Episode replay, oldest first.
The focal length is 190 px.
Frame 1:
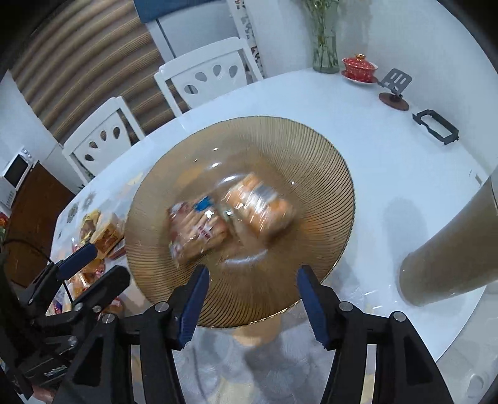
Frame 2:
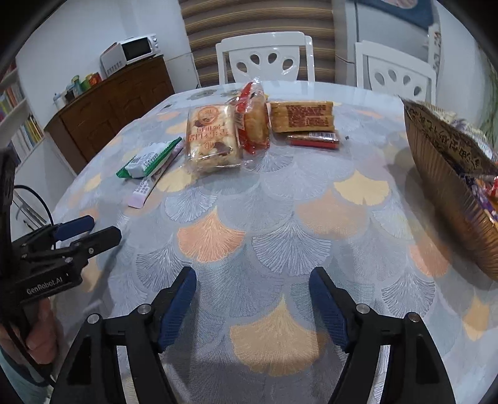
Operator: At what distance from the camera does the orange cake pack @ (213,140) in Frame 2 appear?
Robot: 17 centimetres.
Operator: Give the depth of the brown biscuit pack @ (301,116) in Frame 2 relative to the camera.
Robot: 19 centimetres.
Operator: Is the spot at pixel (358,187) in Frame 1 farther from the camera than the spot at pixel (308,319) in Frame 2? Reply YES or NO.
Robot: YES.
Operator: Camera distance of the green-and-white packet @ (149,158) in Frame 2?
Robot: 19 centimetres.
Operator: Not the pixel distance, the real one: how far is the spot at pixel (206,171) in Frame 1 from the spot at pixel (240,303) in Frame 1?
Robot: 20 centimetres.
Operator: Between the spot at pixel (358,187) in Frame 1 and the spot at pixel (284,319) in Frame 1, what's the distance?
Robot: 21 centimetres.
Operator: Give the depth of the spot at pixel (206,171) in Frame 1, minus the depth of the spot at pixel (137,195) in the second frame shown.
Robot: 10 centimetres.
